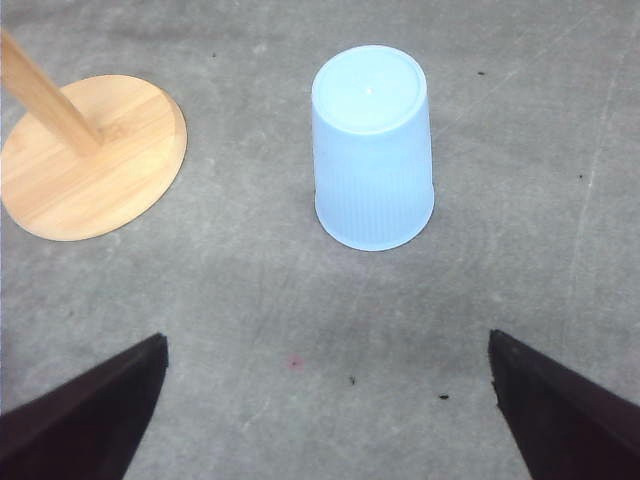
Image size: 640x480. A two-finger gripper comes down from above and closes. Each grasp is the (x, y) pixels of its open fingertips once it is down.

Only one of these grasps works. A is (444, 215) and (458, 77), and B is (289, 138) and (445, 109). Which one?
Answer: B

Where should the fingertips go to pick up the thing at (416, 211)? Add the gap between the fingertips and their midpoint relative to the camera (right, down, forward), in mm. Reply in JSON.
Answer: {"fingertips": [[296, 143], [448, 134]], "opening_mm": 82, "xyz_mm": [23, -54, 247]}

